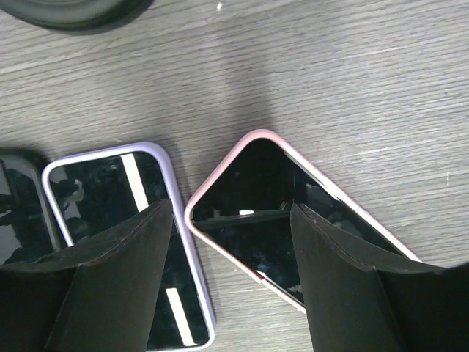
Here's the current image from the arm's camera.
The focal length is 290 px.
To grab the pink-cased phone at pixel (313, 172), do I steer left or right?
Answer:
right
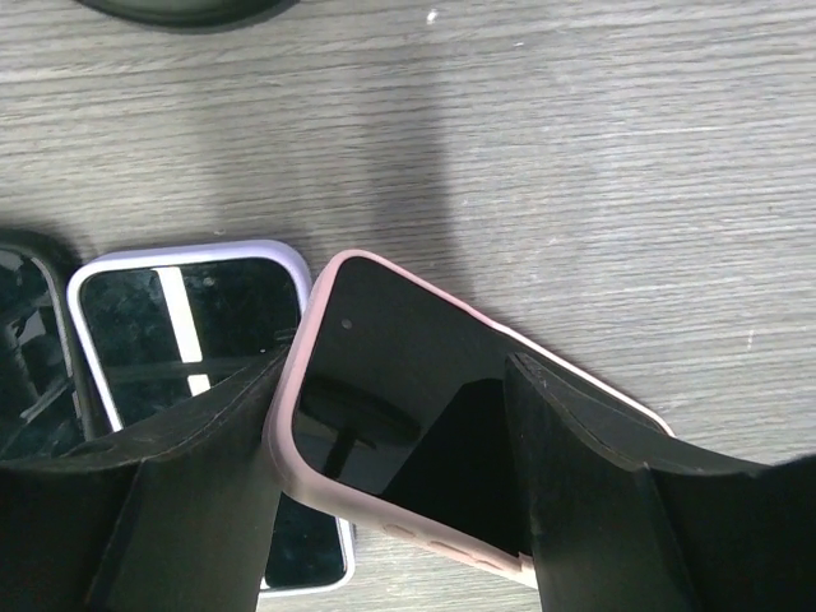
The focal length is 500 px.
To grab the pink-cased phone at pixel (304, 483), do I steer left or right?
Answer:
left
